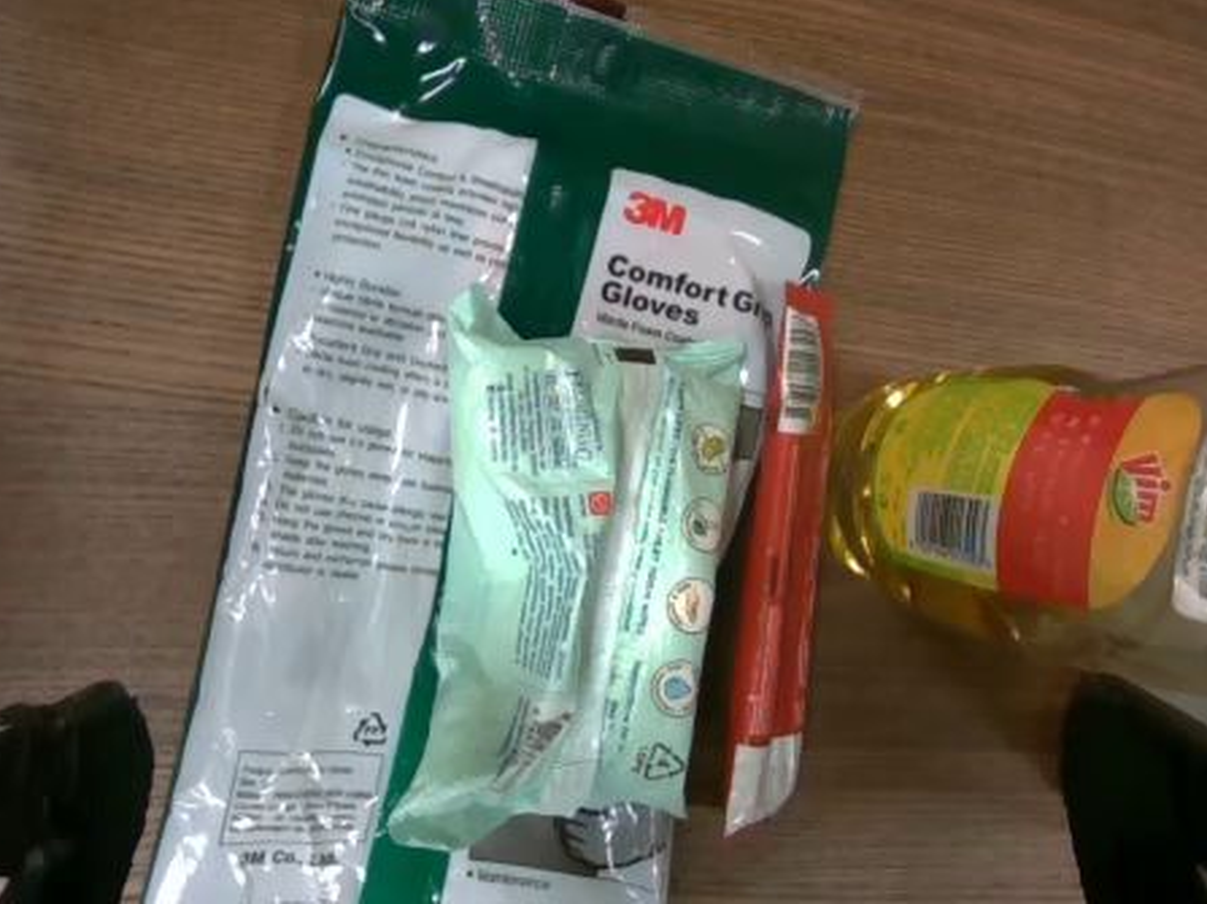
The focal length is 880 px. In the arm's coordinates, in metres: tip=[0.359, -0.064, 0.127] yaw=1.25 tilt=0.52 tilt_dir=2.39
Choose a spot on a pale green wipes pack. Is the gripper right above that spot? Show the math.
Pale green wipes pack: at (595, 419)
Spot straight below the gripper: (497, 574)
Offset right in the picture ≈ 0.021 m
Offset up in the picture ≈ 0.035 m
Picture right, in the arm's axes = (cos(yaw), sin(yaw)) = (cos(1.25), sin(1.25)) = (0.315, 0.949)
Picture up, in the arm's axes = (-sin(yaw), cos(yaw)) = (-0.949, 0.315)
Move = offset right × picture right + offset up × picture up = 0.021 × (0.315, 0.949) + 0.035 × (-0.949, 0.315) = (-0.027, 0.031) m
Target = tip + move = (0.359, -0.064) + (-0.027, 0.031) = (0.332, -0.033) m
Length of the move = √((-0.027)² + 0.031²) = 0.041 m
Lined up (within 0.02 m)? 0.041 ≥ 0.02, so no
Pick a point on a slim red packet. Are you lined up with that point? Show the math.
Slim red packet: at (776, 624)
Spot straight below the gripper: (497, 574)
Offset right in the picture ≈ 0.076 m
Offset up in the picture ≈ -0.018 m
Picture right, in the arm's axes = (cos(yaw), sin(yaw)) = (cos(1.25), sin(1.25)) = (0.315, 0.949)
Picture up, in the arm's axes = (-sin(yaw), cos(yaw)) = (-0.949, 0.315)
Move = offset right × picture right + offset up × picture up = 0.076 × (0.315, 0.949) + (-0.018) × (-0.949, 0.315) = (0.041, 0.066) m
Target = tip + move = (0.359, -0.064) + (0.041, 0.066) = (0.400, 0.002) m
Length of the move = √(0.041² + 0.066²) = 0.078 m
Lined up (within 0.02 m)? 0.078 ≥ 0.02, so no
